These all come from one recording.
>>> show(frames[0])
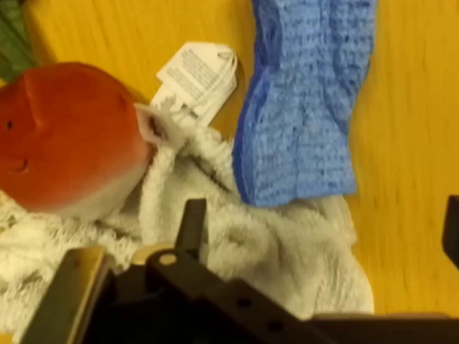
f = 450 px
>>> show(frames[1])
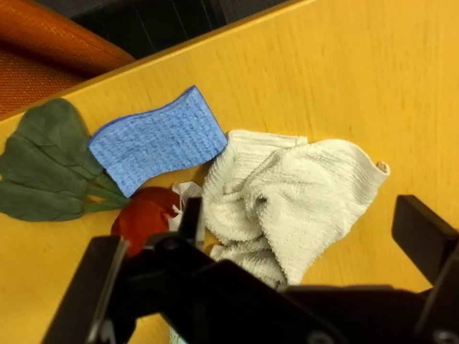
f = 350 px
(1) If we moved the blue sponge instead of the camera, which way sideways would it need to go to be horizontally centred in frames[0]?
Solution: left
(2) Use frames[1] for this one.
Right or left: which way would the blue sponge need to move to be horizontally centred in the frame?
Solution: right
